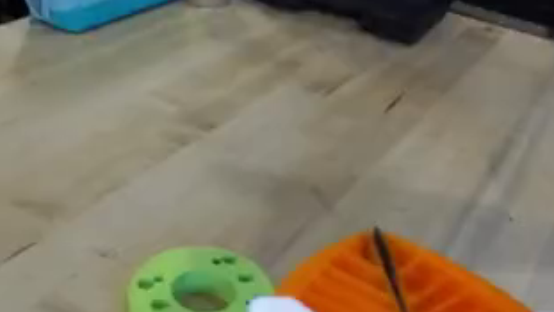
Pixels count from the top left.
Depth check: which is nearer the camera, the surface at (47, 289) or the surface at (65, 197)? -> The surface at (47, 289) is closer.
The surface at (236, 79) closer than 40cm to the lens? (Y/N) -> N
Say whether the surface at (303, 179) is located less than 40cm from the camera that shot this. (Y/N) -> N
I'd like the distance from the camera to the surface at (305, 90). -> It's roughly 69.2cm from the lens.
Is the surface at (373, 197) in front of the surface at (398, 134), as seen from the camera? (Y/N) -> Y
Please estimate how far the surface at (65, 197) lies from the surface at (305, 90). -> About 30.5cm, straight-line.
